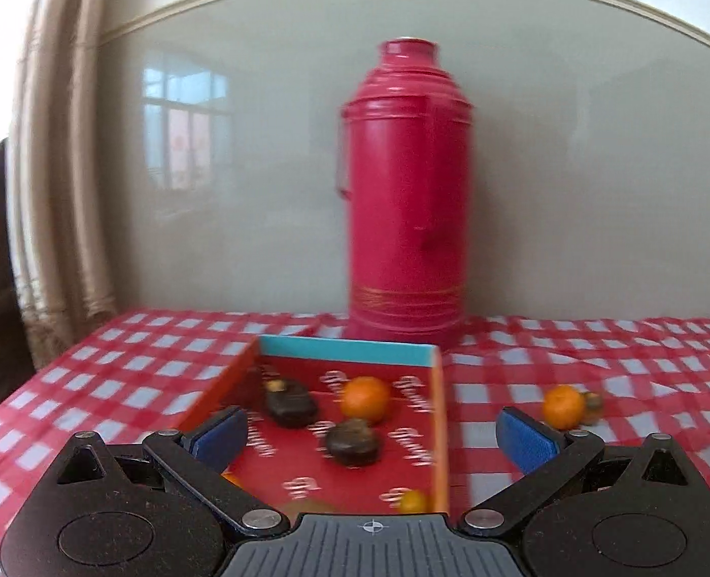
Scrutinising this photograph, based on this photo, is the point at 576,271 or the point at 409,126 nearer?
the point at 409,126

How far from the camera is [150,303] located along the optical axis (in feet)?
2.05

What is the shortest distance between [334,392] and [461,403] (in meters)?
0.12

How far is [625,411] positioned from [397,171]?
32.5 cm

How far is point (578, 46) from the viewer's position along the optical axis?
40.7 cm

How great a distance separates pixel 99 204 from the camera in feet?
1.93

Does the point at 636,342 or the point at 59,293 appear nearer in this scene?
the point at 636,342

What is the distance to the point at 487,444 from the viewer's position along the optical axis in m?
0.27

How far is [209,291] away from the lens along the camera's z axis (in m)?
0.60

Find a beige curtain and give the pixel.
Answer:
(54, 171)

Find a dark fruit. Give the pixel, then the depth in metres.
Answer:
[290, 404], 0.293 metres

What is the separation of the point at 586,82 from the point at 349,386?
0.53 meters

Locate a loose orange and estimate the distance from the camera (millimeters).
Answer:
(564, 407), 265 millimeters

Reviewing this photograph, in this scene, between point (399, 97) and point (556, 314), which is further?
point (556, 314)

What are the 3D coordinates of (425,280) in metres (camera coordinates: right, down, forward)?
(0.073, -0.009, 0.390)

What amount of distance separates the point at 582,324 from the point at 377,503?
42.5 cm

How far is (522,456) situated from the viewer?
10.4cm

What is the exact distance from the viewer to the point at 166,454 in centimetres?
7.8

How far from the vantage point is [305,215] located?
543mm

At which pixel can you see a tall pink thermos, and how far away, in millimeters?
(407, 196), 362 millimeters

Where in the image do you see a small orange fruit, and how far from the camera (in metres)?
(413,502), 0.198 metres

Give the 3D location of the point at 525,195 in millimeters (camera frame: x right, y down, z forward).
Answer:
(237, -135, 488)

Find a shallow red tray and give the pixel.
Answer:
(442, 425)
